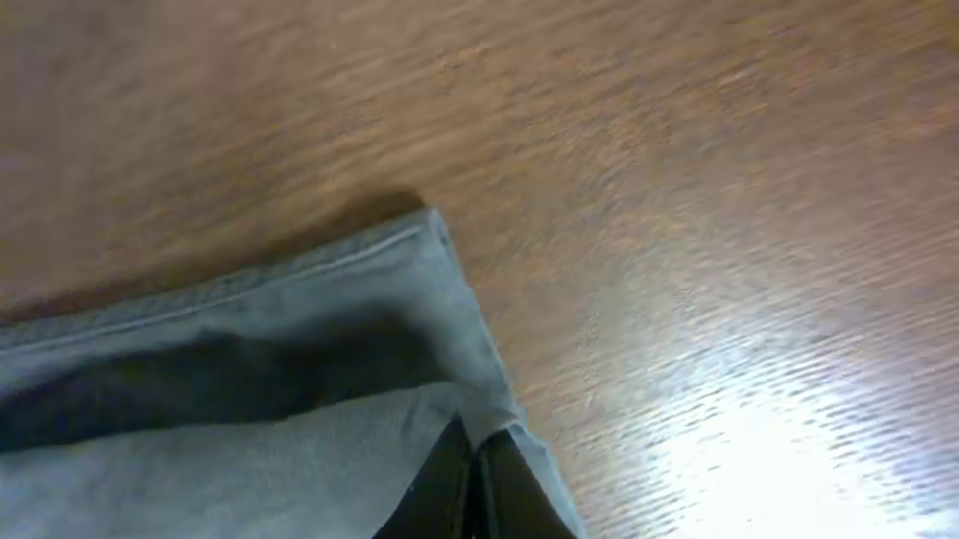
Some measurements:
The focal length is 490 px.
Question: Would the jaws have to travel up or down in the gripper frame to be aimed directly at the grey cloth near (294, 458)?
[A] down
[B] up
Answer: A

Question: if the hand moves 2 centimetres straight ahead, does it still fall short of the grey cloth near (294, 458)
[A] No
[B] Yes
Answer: B

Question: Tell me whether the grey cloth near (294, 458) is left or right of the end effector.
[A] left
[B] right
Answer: A

